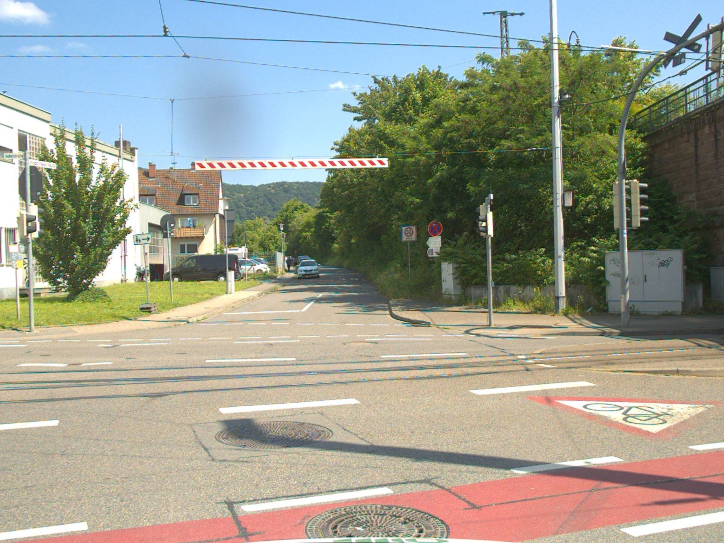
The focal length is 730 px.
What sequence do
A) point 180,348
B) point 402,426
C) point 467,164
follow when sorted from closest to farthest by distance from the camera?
point 402,426, point 180,348, point 467,164

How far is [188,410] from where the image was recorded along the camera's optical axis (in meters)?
7.63

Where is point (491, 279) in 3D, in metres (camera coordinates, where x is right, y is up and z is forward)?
(3.48, -0.22, 19.75)

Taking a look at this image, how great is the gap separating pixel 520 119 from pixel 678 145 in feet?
17.5

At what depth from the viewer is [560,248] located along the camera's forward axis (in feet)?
70.3

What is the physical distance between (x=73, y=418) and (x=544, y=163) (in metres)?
19.0

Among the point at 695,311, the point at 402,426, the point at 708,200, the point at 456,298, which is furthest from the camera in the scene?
the point at 456,298

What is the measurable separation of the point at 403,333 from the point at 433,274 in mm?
10462

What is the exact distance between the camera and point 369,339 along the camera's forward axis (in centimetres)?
1616

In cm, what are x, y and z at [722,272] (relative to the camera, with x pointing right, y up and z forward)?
(1028, -2, 2094)

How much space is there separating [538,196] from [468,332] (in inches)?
310

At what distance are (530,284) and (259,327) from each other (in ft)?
29.3

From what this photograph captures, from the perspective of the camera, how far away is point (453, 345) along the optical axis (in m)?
14.3

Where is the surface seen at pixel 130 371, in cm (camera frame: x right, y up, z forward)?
(-340, -140, 1072)

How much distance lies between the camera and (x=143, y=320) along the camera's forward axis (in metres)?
21.5

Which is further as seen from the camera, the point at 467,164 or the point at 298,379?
the point at 467,164

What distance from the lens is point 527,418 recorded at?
718 centimetres

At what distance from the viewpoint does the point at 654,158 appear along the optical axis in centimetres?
2615

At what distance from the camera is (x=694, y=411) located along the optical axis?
752 centimetres

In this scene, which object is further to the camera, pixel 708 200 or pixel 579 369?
pixel 708 200

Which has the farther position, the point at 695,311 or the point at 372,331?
the point at 695,311

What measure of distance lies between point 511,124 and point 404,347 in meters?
12.5

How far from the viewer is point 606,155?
2273 centimetres
